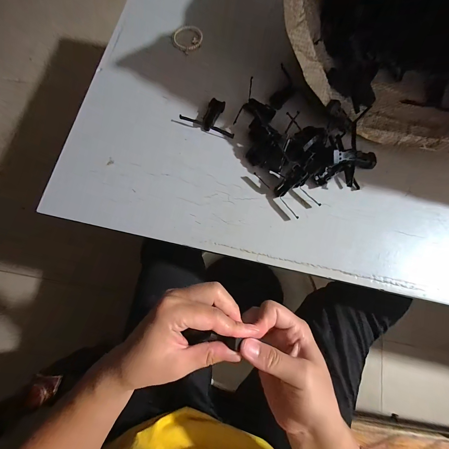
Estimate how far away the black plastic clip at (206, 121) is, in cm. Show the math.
Edge pixels: (179, 118), (234, 134)
Actual size ~ 8.3 cm
Size in pixels = sqrt((234 - 179)**2 + (134 - 118)**2) = 57 px
Focal length ~ 240 px
Distance from the camera = focal length * actual size / size in pixels = 240 * 8.3 / 57 = 34.9 cm
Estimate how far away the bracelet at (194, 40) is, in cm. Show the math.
Edge pixels: (171, 39), (202, 39)
Actual size ~ 5.0 cm
Size in pixels = 202 - 171 = 31 px
Distance from the camera = focal length * actual size / size in pixels = 240 * 5.0 / 31 = 38.7 cm
